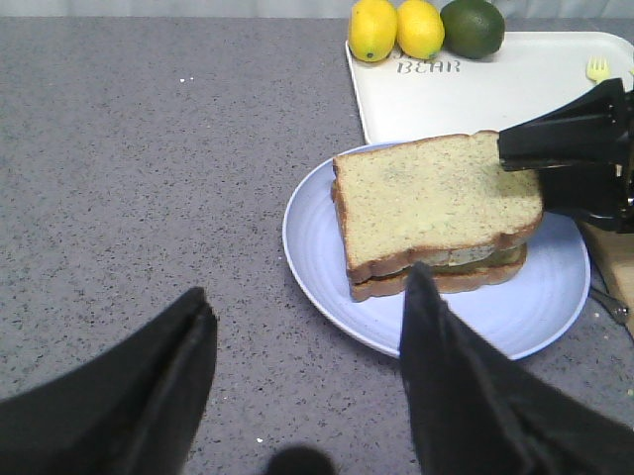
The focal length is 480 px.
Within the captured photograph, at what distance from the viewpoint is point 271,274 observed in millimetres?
375

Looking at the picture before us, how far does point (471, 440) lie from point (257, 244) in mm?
324

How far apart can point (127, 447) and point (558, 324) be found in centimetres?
31.0

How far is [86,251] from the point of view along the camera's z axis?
0.39 metres

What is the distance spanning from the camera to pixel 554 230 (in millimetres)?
384

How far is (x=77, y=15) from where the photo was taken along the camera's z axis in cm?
70.2

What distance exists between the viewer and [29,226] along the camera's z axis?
40.6cm

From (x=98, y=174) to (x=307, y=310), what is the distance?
0.810 ft

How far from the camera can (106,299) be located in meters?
0.35

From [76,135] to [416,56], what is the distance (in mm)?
406

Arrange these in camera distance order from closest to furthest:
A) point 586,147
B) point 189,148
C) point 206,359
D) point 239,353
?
point 206,359 < point 586,147 < point 239,353 < point 189,148

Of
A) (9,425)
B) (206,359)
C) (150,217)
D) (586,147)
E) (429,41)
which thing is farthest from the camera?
(429,41)

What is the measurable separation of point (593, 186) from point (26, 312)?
1.326ft

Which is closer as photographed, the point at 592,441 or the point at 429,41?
the point at 592,441

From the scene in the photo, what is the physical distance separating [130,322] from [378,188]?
20.1cm

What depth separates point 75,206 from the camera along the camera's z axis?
0.42 metres

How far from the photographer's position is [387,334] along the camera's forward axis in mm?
331

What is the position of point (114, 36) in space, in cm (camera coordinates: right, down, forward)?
(-27.4, -24.2, 66.0)

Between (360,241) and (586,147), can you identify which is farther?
(360,241)

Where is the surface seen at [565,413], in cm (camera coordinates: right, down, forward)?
(3.6, 2.9, 7.1)

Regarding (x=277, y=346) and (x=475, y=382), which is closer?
(x=475, y=382)

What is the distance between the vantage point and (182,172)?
0.46 m

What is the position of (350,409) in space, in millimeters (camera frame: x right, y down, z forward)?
(20, 119, 300)
